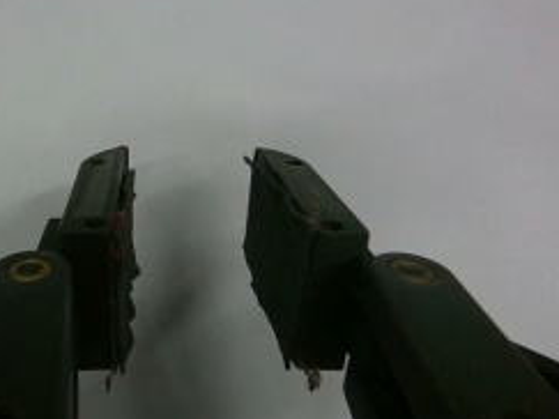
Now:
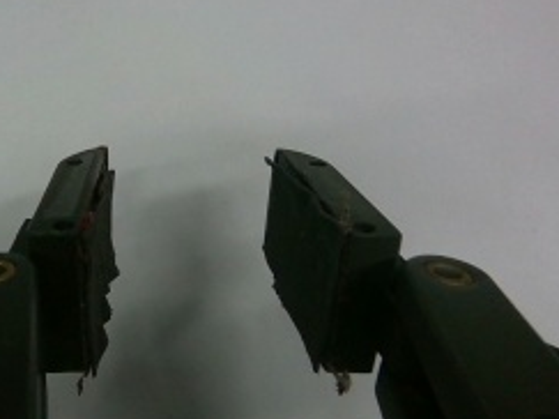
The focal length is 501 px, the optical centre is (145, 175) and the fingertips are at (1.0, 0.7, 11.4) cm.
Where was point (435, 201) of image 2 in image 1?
[408, 192]
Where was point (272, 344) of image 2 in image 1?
[255, 342]
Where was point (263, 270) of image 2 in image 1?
[244, 268]
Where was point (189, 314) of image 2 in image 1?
[177, 314]
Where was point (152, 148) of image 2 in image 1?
[143, 143]
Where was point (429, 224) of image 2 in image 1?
[402, 215]
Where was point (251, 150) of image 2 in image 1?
[237, 143]
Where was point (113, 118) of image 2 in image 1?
[105, 112]
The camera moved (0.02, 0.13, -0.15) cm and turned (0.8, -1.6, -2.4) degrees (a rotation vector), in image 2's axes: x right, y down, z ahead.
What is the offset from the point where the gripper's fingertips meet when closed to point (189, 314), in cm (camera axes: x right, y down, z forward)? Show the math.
Same point in image 1: (177, 314)
Lens distortion: small
Without the rotation = (177, 314) rotated by (-0.8, 1.6, 2.4) degrees = (185, 323)
Disparity in y = 323 - 314 = 9 px, too small to triangulate
Estimated depth ~ 12.4 cm
Right of the camera = (x - centre x) * depth / focal length = (189 - 145) * 12.4 / 501 = 1.1 cm
Down from the camera = (y - centre y) * depth / focal length = (314 - 175) * 12.4 / 501 = 3.4 cm
Offset = (right, down, depth) - fingertips = (1.1, 3.4, 12.4) - (1.0, 0.7, 11.4) = (0.1, 2.7, 1.0) cm
If I closed now, would that point be between the fingertips? no
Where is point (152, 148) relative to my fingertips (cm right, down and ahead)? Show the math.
Same point in image 1: (143, 143)
Lens distortion: small
Without the rotation = (143, 143) rotated by (-0.8, 1.6, 2.4) degrees = (158, 150)
Disparity in x = 158 - 152 = 6 px, too small to triangulate
Estimated depth ~ 14.6 cm
Right of the camera = (x - centre x) * depth / focal length = (152 - 145) * 14.6 / 501 = 0.2 cm
Down from the camera = (y - centre y) * depth / focal length = (148 - 175) * 14.6 / 501 = -0.8 cm
Offset = (right, down, depth) - fingertips = (0.2, -0.8, 14.6) - (1.0, 0.7, 11.4) = (-0.8, -1.5, 3.2) cm
If I closed now, would that point be between the fingertips? no
